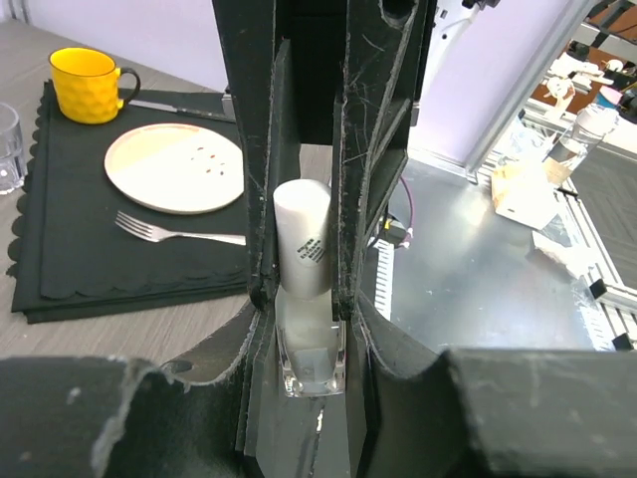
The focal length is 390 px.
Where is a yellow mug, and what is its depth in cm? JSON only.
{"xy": [85, 74], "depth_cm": 60.7}
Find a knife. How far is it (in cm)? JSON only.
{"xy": [186, 112], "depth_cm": 70.5}
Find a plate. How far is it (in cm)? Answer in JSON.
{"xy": [173, 168], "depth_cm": 58.8}
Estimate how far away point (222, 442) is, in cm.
6.1
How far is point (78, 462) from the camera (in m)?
0.030
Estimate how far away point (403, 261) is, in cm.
61.0
